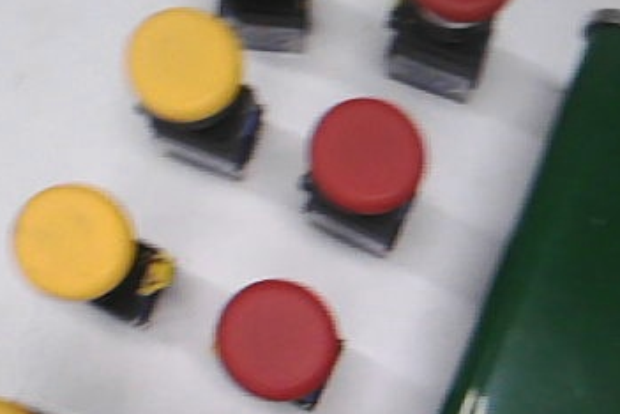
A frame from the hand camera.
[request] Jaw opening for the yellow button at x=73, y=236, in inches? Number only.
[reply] 1.4
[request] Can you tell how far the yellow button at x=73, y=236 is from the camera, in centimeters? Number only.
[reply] 26.9
